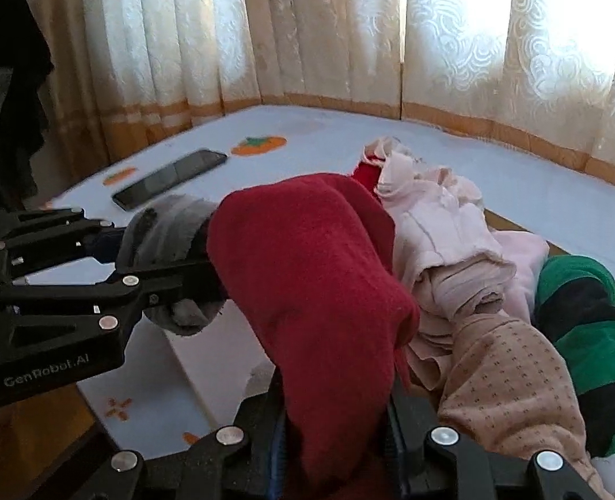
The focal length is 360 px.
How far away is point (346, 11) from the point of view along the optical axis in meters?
0.530

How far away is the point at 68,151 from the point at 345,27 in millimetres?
1390

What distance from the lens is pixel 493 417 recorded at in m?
0.105

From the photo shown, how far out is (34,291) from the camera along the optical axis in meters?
0.113

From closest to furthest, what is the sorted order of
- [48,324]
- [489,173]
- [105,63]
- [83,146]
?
1. [48,324]
2. [489,173]
3. [105,63]
4. [83,146]

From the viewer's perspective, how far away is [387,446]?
3.10 inches

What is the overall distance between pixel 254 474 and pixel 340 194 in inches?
3.26

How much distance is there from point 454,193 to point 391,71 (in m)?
0.465

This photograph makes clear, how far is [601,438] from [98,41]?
1.572 m

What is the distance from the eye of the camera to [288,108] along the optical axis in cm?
75.3

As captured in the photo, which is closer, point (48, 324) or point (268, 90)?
point (48, 324)

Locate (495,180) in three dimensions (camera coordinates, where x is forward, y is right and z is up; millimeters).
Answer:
(437, 261, 102)

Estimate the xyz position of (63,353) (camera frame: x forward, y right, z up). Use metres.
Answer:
(0.106, -0.094, -0.037)

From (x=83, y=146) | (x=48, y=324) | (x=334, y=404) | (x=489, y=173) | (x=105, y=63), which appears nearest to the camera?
(x=334, y=404)

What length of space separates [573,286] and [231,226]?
18.7cm

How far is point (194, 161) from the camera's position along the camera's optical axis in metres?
0.548

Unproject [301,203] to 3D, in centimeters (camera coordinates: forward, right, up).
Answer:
(10.2, -0.2, 1.4)

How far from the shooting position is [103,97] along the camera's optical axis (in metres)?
1.191

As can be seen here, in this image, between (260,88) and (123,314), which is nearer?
(123,314)

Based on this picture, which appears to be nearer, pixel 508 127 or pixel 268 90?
pixel 508 127

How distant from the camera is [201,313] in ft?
0.522

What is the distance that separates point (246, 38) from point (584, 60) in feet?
2.240

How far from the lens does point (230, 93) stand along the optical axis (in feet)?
2.695
